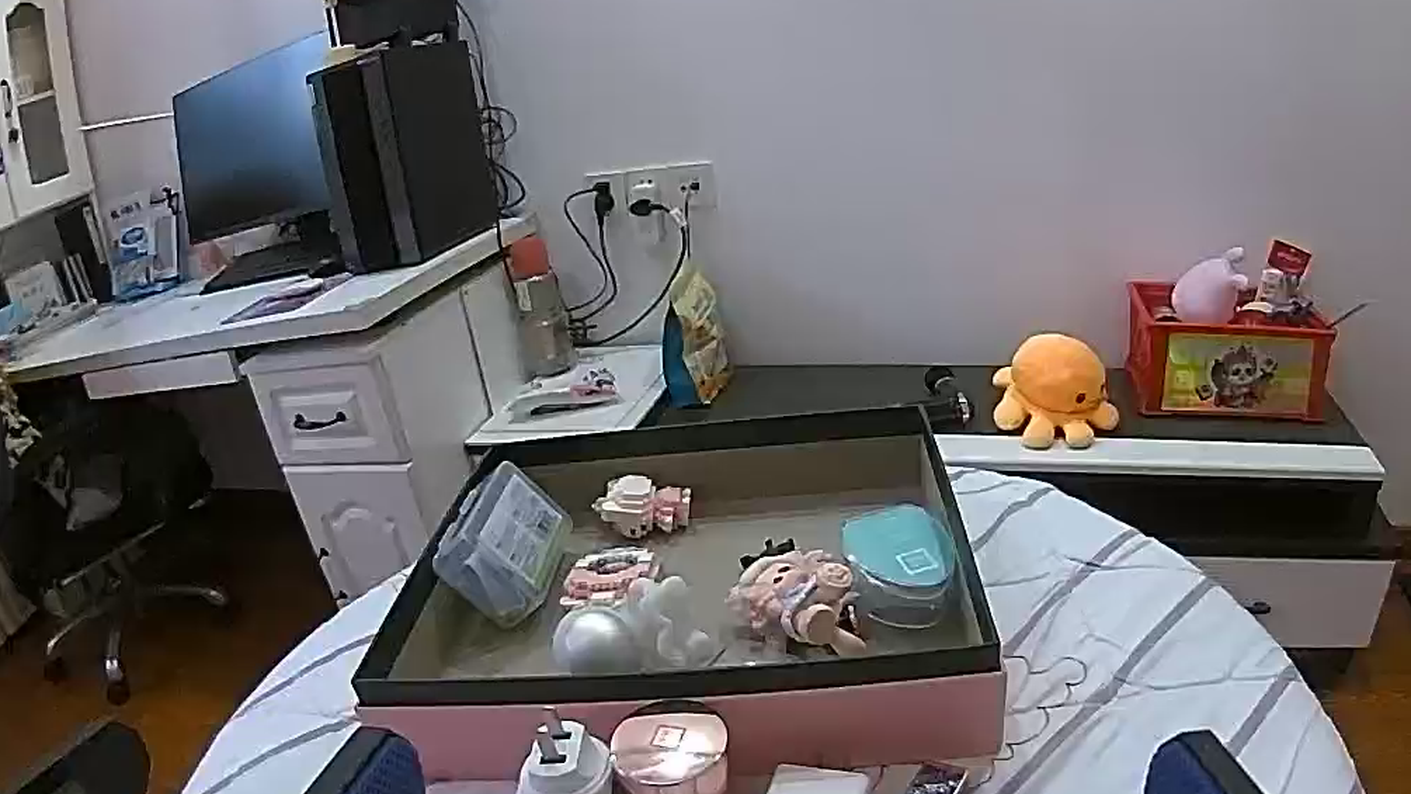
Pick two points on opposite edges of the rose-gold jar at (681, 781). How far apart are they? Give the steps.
True size ~ 4.0 cm
Opposite edges: (623, 787), (729, 777)
Size in the image = sqrt((729 - 623)**2 + (787 - 777)**2) = 106 px
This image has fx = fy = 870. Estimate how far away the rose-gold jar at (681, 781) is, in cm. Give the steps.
Depth = focal length * true size / size in the image = 870 * 4.0 / 106 = 32.8 cm
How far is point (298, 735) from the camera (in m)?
0.393
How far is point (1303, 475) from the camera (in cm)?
111.7
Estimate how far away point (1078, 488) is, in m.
1.218
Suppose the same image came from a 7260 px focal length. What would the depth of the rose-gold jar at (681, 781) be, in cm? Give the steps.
Depth = focal length * true size / size in the image = 7260 * 4.0 / 106 = 274.0 cm
